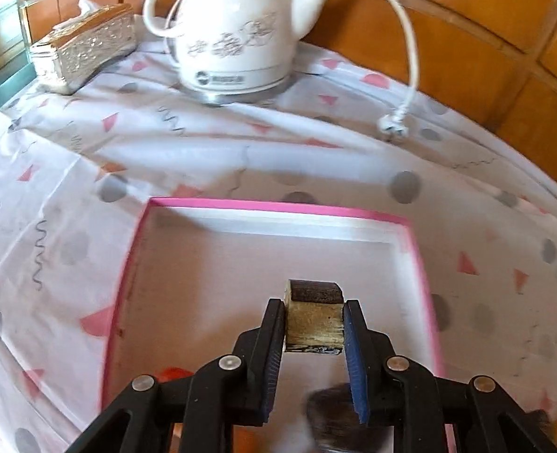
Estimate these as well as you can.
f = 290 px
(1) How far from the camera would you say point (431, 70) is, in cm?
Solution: Around 31.2cm.
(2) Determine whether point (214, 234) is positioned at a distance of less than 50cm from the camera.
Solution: yep
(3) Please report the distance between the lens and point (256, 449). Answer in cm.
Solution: Estimated at 11.6cm.
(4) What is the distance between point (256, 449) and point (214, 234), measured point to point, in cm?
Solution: 14.4cm
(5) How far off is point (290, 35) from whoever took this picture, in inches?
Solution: About 10.8in.
